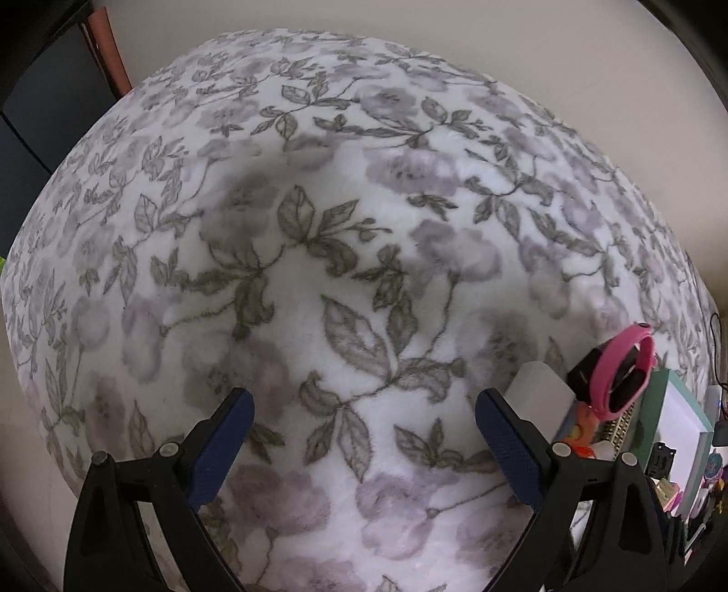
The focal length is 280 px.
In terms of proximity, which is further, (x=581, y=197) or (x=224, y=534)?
(x=581, y=197)

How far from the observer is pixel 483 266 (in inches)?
7.04

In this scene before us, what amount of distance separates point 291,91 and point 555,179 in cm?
29.4

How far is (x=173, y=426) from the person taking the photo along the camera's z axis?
13.9 cm

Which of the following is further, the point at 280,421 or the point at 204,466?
the point at 280,421

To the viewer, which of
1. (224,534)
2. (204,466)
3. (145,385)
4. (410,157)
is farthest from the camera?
(410,157)

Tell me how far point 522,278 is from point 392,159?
131 mm

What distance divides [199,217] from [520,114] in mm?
369

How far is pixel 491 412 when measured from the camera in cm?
9.7

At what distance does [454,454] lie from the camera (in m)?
0.146

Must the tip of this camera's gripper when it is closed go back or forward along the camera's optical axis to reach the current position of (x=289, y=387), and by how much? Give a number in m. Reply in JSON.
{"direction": "forward", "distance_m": 0.021}

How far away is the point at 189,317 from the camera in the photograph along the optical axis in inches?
6.23

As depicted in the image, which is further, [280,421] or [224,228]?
[224,228]

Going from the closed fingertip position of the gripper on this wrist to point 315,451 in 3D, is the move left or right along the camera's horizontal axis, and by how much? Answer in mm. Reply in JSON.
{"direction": "left", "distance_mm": 26}

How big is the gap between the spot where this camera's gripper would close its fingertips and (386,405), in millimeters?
31

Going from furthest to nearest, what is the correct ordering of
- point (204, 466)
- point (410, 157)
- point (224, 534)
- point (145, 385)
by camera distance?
1. point (410, 157)
2. point (145, 385)
3. point (224, 534)
4. point (204, 466)

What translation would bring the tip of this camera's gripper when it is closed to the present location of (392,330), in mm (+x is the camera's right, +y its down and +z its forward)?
(18, -25, 33)

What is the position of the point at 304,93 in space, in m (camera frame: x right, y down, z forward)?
(-0.062, -0.234, 0.226)

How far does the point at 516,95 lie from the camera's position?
25.5cm

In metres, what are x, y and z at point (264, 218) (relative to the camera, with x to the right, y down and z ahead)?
(-0.069, -0.066, 0.179)

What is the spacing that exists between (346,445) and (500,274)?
149mm

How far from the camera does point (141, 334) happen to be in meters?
0.153

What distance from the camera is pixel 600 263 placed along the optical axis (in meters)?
0.187

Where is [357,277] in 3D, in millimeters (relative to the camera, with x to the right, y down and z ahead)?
(-3, -22, 171)

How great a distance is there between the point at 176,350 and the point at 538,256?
0.882ft

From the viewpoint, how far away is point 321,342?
0.160m

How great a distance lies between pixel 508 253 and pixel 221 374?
0.211 m
